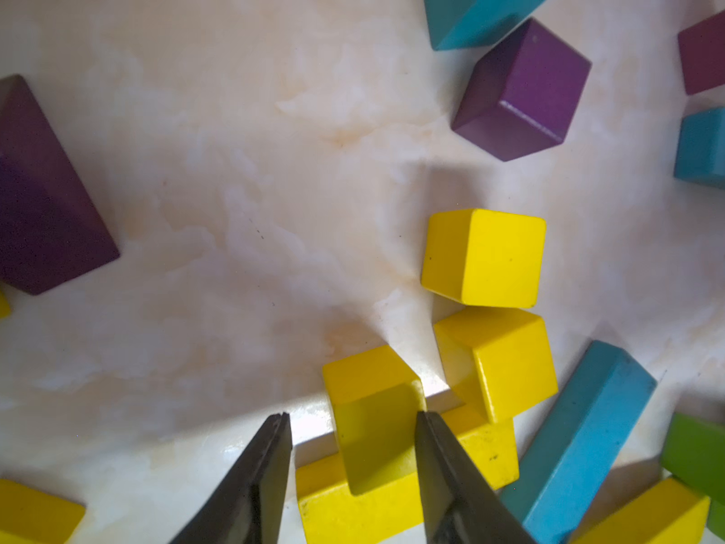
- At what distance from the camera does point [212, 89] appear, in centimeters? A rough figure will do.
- Approximately 10cm
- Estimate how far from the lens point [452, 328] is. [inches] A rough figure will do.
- Approximately 5in
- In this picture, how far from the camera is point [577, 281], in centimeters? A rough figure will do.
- Approximately 15cm
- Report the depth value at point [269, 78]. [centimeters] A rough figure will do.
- Approximately 11cm
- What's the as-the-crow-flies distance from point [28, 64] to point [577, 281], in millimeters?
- Approximately 226mm
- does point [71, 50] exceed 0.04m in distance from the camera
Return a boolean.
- True
